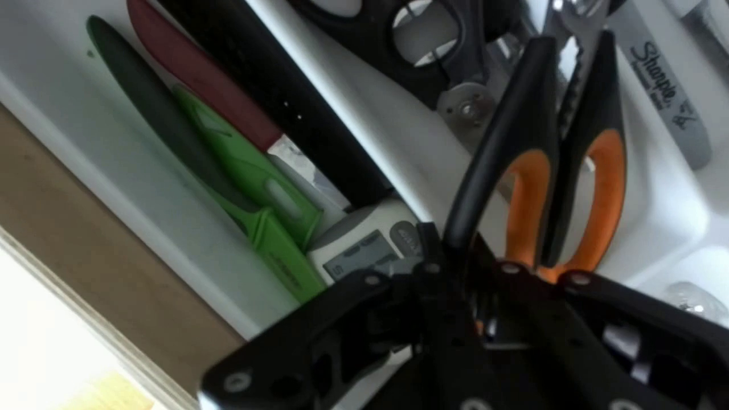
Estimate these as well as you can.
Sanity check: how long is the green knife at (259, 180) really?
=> 8.8 centimeters
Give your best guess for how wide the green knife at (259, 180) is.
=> 1.9 centimeters
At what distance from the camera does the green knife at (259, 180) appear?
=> 20.4 centimeters
